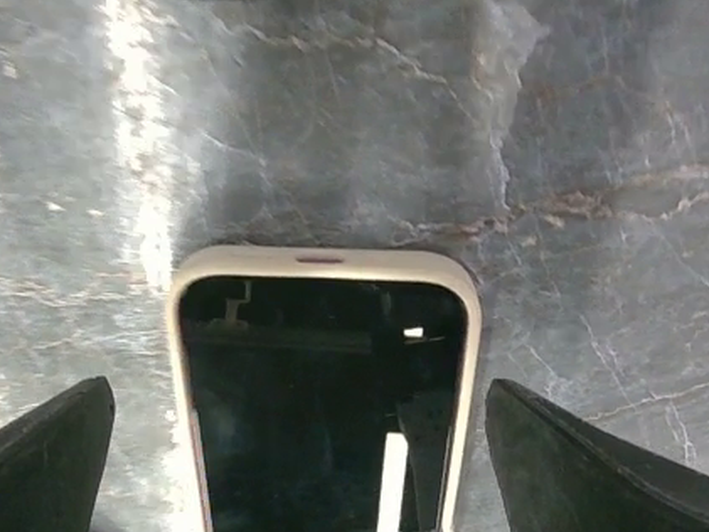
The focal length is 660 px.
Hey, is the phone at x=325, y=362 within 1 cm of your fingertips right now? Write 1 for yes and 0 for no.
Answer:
0
